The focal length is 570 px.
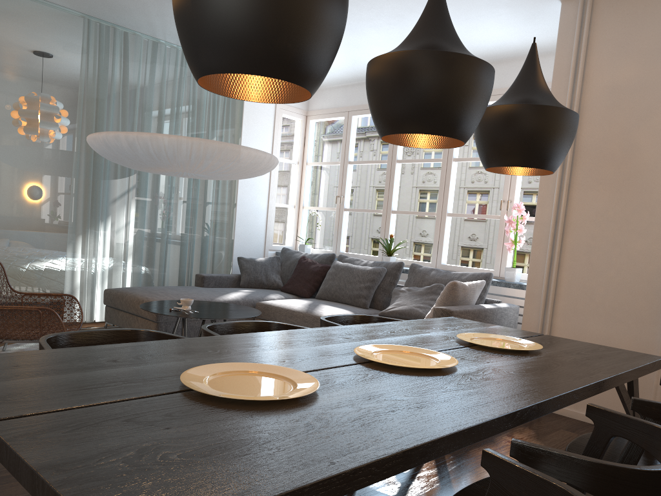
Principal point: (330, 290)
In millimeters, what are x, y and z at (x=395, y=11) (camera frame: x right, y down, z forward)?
(490, -2108, 4316)

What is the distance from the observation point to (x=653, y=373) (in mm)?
3498

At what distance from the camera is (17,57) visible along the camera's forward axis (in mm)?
4631

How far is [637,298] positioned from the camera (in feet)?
11.7

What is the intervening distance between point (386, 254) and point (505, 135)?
3648mm

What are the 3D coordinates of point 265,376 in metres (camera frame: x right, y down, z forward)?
(-0.18, 0.24, 1.58)

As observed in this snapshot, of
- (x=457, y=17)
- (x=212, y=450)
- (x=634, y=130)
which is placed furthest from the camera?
(x=457, y=17)

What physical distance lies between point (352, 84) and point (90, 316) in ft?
12.2

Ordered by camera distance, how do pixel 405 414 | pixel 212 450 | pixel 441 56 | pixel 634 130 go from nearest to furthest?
pixel 212 450 → pixel 405 414 → pixel 441 56 → pixel 634 130

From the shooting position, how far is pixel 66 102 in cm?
495

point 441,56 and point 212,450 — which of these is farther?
point 441,56

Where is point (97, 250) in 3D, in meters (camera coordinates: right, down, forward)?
(-2.17, -0.37, 5.31)

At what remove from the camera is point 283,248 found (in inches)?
253

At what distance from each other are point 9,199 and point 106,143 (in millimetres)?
1350

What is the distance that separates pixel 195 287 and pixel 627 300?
3.78 metres

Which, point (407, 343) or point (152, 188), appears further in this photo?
point (152, 188)

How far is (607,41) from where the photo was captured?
3659mm

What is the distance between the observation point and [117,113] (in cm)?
528

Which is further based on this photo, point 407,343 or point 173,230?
point 173,230

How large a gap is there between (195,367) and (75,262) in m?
4.17

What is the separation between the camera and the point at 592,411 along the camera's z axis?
162 centimetres

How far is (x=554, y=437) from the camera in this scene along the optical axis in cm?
340

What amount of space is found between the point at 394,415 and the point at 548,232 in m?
3.02
